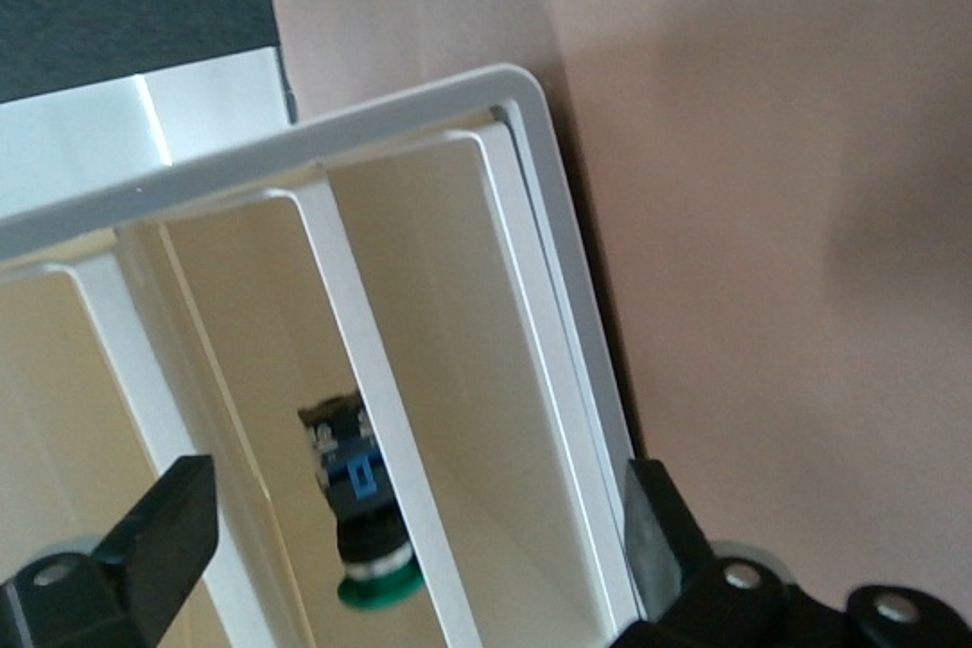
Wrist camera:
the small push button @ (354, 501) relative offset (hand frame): 3 cm left, 5 cm down, 10 cm forward
